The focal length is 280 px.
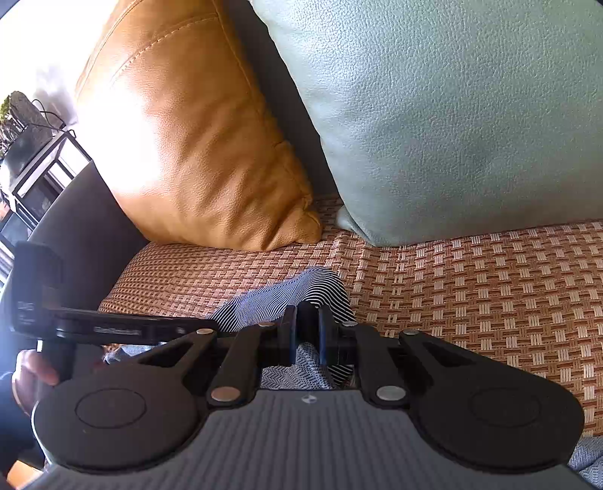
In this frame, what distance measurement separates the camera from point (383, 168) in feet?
0.69

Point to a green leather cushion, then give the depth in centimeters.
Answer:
(452,113), 15.9 centimeters

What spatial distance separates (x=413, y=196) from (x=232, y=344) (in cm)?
18.6

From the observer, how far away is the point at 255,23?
21.5cm

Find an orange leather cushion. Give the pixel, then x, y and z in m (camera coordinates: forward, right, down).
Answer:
[189, 151], at (0.280, -0.135, -0.117)

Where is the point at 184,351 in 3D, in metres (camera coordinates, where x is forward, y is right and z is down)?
(0.080, -0.040, 0.030)

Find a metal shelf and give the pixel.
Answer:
(34, 158)

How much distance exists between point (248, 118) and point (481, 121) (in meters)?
0.23

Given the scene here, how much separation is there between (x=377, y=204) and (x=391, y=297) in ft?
0.26

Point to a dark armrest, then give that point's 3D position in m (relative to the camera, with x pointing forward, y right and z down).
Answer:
(83,226), at (0.472, -0.497, -0.064)

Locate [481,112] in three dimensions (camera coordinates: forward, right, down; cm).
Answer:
(14.8, 11.6, -9.8)

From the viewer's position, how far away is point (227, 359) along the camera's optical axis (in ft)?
0.24

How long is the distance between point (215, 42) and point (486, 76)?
0.26 metres

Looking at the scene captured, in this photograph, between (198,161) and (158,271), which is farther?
(158,271)

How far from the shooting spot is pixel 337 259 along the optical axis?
0.888 feet

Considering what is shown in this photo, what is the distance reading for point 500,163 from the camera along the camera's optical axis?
164mm

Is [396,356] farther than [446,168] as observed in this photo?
No

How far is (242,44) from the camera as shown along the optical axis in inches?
9.10

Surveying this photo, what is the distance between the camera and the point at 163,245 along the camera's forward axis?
0.48m

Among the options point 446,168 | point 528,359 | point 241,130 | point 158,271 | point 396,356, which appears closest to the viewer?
point 396,356

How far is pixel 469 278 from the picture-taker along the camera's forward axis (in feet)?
0.63
